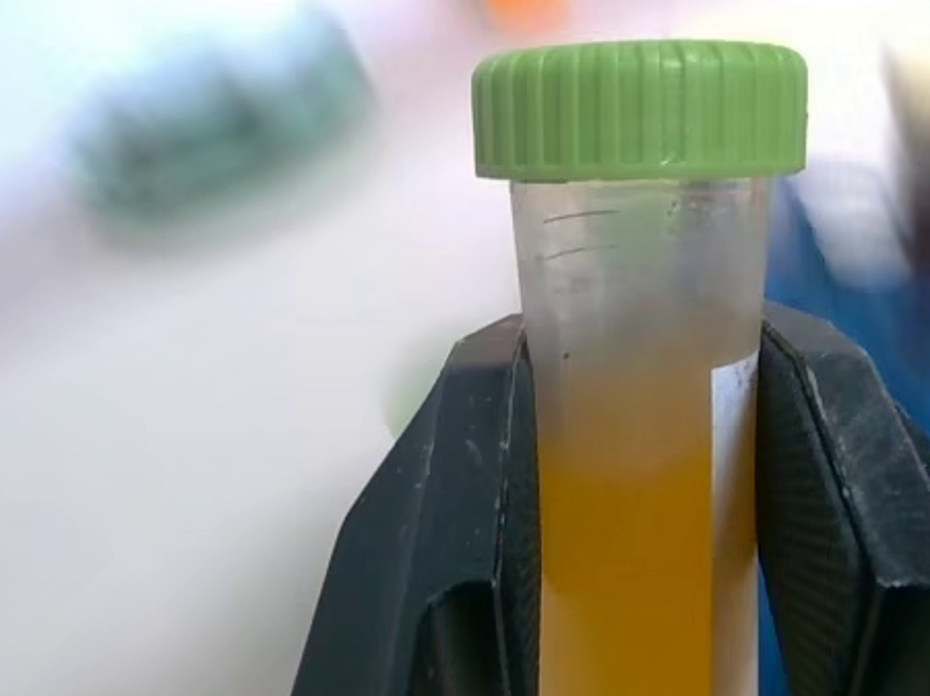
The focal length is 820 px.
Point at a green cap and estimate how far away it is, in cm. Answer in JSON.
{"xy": [623, 110], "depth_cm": 7.1}
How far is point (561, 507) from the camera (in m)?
0.085
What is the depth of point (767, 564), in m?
0.083
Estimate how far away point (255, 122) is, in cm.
48.2
